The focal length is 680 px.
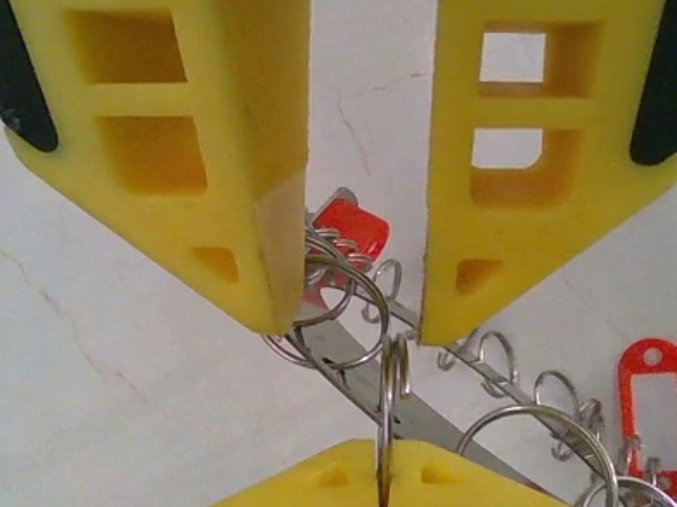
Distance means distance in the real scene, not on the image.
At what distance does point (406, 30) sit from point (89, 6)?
0.757ft

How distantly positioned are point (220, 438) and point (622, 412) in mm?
160

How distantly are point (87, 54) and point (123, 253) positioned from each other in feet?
0.890

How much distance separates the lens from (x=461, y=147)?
6.7 centimetres

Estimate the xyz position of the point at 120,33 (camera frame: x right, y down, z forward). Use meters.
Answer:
(-0.023, -0.023, 0.071)

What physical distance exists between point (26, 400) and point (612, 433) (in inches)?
10.67

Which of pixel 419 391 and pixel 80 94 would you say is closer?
pixel 80 94

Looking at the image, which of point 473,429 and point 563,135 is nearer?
point 563,135

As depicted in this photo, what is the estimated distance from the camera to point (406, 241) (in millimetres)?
266

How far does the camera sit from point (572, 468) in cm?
22.8

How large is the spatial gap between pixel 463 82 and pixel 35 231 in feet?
1.111

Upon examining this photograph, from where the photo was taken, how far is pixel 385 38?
28.2 cm

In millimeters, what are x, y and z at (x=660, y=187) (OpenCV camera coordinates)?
(33, -7, 67)

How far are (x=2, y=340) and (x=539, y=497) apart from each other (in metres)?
0.342

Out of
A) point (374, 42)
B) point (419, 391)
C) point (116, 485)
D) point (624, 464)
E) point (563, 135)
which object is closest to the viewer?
point (563, 135)

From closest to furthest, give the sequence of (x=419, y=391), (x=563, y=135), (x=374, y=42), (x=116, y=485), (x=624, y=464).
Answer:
(x=563, y=135), (x=624, y=464), (x=419, y=391), (x=374, y=42), (x=116, y=485)

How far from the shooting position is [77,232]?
0.344 meters

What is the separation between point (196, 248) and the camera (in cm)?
8.1

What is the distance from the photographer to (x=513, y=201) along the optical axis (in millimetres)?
73

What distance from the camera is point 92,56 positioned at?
0.069 meters

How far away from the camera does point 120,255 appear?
0.329 m

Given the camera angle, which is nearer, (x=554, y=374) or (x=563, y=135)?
(x=563, y=135)

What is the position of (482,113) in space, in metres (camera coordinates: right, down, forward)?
(0.014, -0.014, 0.065)
